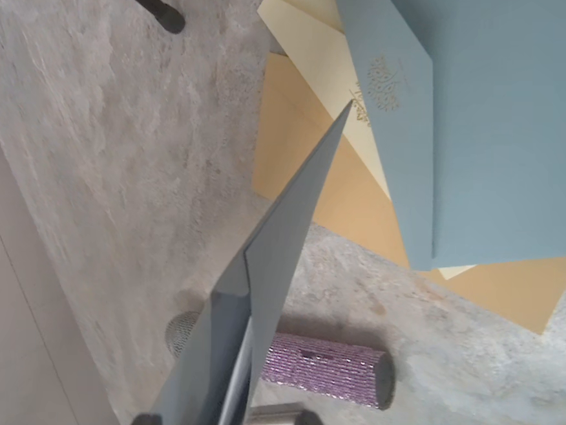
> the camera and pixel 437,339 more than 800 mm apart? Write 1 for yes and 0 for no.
0
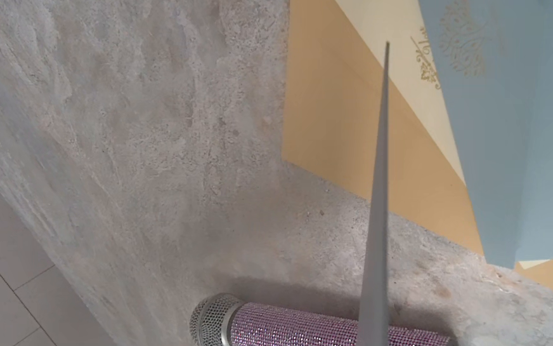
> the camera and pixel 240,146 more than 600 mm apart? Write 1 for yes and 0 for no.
0
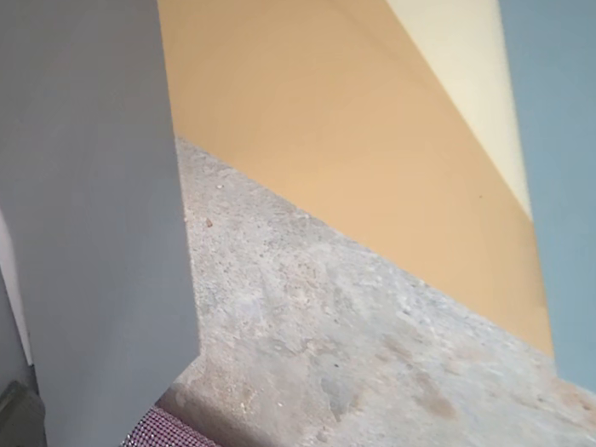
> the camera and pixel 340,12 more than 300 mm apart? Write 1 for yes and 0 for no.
0
